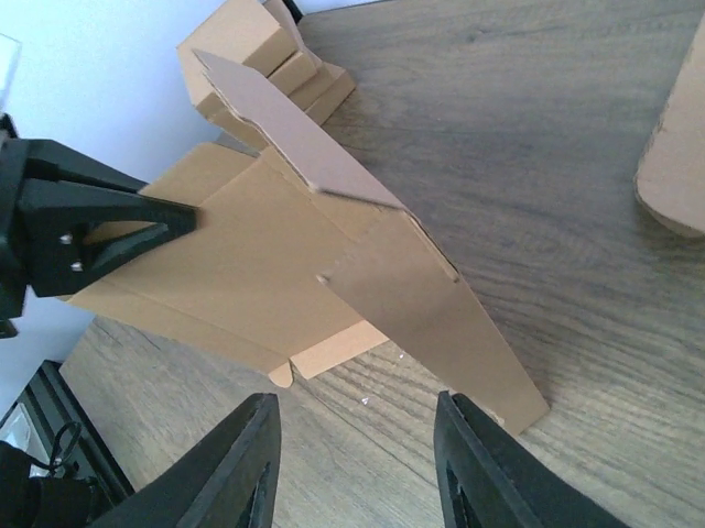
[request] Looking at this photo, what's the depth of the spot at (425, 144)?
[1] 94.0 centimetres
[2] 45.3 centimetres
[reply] [2]
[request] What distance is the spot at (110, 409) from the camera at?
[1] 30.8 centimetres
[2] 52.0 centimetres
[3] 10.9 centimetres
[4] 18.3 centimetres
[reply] [2]
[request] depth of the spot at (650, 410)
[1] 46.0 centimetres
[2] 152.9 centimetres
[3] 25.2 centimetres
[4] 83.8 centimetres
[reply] [3]
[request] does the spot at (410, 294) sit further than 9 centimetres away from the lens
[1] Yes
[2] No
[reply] [1]
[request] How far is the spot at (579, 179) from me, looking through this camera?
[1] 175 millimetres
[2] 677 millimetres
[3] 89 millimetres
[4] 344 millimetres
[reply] [4]
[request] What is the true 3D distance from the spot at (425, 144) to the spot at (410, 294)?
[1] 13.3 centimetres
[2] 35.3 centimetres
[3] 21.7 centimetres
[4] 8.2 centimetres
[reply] [2]
